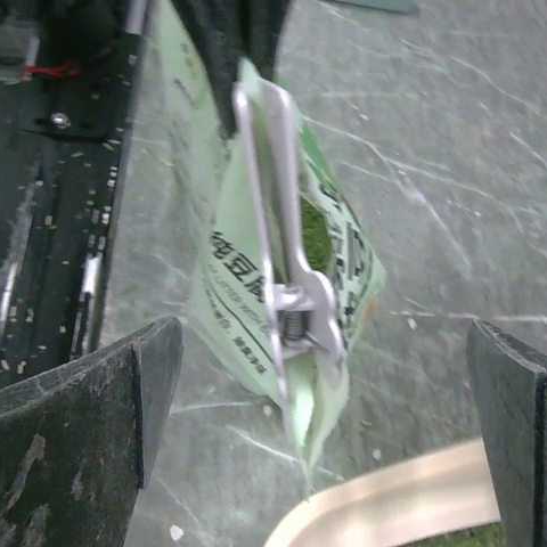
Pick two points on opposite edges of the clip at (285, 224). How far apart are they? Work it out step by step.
Real size ≈ 9.1 cm
Edge pixels: (260, 78), (307, 351)
Apparent size = sqrt((307 - 260)^2 + (351 - 78)^2) = 277 px
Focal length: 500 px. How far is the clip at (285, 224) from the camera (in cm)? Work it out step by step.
Depth = focal length * real size / apparent size = 500 * 9.1 / 277 = 16.4 cm
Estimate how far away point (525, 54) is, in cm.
53.9
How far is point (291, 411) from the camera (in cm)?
16.6
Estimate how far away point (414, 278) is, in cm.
44.3
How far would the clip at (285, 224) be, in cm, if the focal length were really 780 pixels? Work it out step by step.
Depth = focal length * real size / apparent size = 780 * 9.1 / 277 = 25.6 cm
